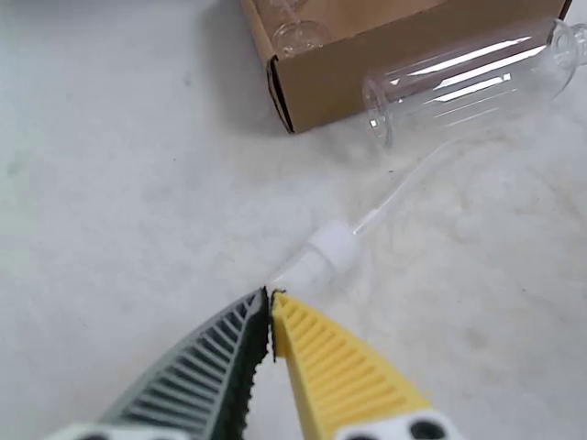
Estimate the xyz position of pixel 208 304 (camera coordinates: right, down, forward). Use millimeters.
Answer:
(-40, 39, 193)

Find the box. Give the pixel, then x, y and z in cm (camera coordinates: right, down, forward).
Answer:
(348, 77), at (2.8, -7.4, 21.3)

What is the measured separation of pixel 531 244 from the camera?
0.594ft

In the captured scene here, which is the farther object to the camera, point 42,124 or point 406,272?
point 42,124

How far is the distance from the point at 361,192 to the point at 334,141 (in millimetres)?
38

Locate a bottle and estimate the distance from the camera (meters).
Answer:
[467, 77], 0.222 meters

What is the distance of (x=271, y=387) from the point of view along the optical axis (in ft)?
0.567

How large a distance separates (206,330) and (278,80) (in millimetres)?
133

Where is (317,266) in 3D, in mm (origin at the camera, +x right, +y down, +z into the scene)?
(11, 21, 191)

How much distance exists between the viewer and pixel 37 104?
298 millimetres

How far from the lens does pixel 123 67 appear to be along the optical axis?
0.298 m

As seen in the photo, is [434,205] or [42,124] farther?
[42,124]

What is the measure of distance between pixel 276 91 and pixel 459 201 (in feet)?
0.338

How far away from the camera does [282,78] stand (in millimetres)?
199

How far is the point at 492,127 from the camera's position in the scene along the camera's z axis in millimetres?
211

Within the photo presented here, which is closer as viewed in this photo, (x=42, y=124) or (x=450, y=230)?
(x=450, y=230)

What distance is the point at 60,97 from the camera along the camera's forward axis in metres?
0.295

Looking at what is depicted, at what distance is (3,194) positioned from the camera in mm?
261

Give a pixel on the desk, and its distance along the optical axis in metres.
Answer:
(109, 184), 0.248 metres

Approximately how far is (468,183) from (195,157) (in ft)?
0.494
